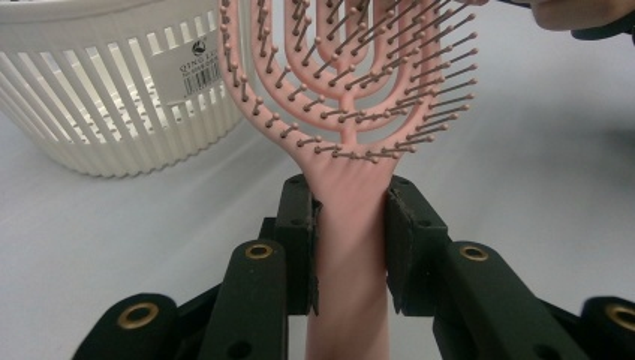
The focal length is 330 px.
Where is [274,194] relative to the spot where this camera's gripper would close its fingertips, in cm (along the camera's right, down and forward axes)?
(-3.6, 0.1, 8.4)

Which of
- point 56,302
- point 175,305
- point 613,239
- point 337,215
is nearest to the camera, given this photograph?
point 175,305

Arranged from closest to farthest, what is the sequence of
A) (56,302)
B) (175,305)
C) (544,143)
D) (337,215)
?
(175,305) < (337,215) < (56,302) < (544,143)

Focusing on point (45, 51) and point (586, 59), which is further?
point (586, 59)

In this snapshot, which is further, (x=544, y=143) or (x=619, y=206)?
(x=544, y=143)

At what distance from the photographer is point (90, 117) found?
0.16 metres

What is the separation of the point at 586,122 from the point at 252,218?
0.28m

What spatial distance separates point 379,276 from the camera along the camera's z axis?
0.296 feet

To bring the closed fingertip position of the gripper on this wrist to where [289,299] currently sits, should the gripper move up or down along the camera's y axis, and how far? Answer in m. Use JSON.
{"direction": "down", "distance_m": 0.022}

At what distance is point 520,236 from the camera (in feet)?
0.62

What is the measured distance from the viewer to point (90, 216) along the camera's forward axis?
0.593ft

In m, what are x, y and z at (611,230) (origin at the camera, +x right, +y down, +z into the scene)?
(0.178, 0.030, 0.196)

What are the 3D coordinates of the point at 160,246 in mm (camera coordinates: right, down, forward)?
(-83, 35, 172)

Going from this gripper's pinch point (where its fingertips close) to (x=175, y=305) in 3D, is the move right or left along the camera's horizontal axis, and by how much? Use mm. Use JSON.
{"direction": "left", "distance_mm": 36}

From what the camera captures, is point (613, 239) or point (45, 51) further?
point (613, 239)

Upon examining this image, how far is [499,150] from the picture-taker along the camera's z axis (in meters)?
0.23

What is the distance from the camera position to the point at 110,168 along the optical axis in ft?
0.61

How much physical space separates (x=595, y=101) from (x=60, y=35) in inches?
14.79

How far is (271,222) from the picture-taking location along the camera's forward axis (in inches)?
3.56

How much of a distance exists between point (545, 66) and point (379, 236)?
32.6 centimetres

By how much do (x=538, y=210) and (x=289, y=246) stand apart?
0.628 feet

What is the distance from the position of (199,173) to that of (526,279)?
0.20 metres

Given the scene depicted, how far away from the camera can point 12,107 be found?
15.6 centimetres

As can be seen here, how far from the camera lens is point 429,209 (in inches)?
3.25

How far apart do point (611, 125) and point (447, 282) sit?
290 millimetres

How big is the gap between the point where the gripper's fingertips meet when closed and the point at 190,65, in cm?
11.2

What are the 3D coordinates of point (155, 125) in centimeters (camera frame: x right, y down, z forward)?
(-8.7, -2.9, 17.3)
